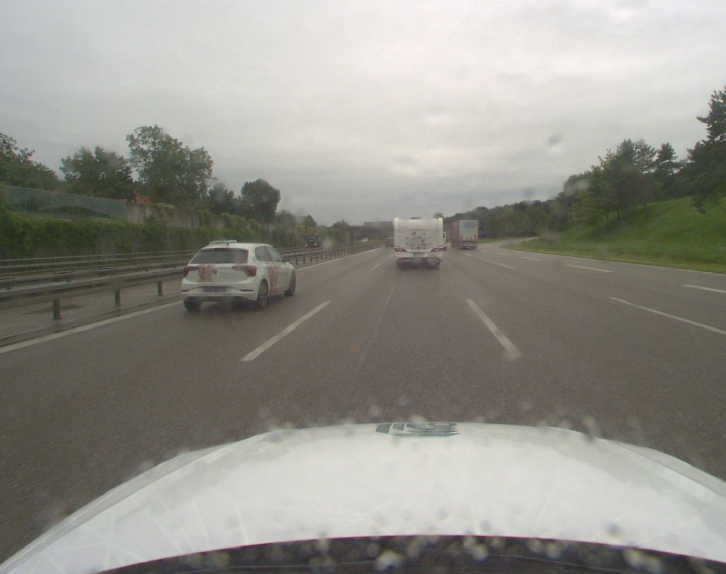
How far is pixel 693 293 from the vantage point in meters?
12.3

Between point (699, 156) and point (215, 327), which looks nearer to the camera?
point (215, 327)

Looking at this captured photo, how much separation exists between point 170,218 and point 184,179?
9314 mm

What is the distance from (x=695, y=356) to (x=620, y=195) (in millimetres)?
56252

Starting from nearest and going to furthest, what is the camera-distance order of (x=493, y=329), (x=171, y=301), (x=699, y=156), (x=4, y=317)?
(x=493, y=329)
(x=171, y=301)
(x=4, y=317)
(x=699, y=156)

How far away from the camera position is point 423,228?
22.9 meters

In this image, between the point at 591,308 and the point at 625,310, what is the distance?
689 millimetres

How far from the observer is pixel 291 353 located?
6.77 metres

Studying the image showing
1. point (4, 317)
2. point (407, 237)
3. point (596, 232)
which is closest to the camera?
point (4, 317)

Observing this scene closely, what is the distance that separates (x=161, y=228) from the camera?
183ft

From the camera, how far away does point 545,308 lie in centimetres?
1008

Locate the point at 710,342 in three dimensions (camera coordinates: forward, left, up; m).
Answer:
(6.67, -4.95, -0.78)

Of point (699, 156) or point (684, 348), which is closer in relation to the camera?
point (684, 348)

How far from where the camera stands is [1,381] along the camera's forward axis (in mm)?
5913

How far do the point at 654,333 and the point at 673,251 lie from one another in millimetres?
27763

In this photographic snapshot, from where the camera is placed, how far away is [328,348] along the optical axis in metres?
7.06

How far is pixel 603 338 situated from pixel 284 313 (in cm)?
609

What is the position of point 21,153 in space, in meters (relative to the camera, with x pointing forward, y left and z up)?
(67.96, 44.25, 17.58)

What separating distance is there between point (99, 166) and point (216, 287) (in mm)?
67318

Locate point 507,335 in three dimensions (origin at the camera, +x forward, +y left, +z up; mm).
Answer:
(7580, -2264, -737)

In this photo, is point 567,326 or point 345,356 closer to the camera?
point 345,356

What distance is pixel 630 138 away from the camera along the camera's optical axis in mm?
55217

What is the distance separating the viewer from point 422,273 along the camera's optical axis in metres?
21.1
